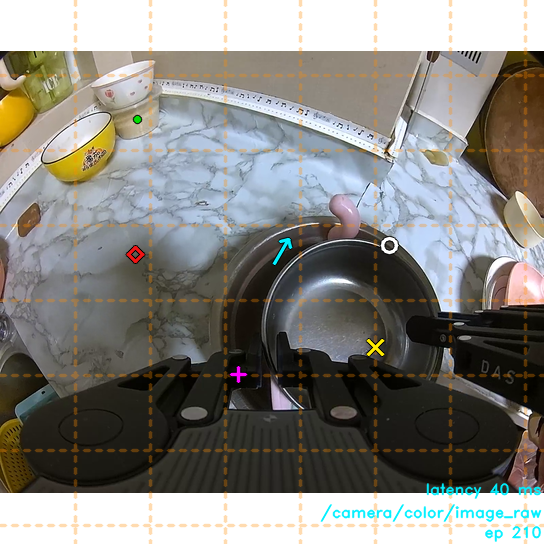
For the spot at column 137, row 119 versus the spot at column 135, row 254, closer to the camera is the spot at column 135, row 254.
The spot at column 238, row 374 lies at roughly 9 cm from the camera.
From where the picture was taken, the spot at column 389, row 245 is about 20 cm away.
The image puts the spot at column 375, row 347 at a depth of 18 cm.
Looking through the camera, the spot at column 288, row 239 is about 19 cm away.
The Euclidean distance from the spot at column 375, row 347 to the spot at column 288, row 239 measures 11 cm.
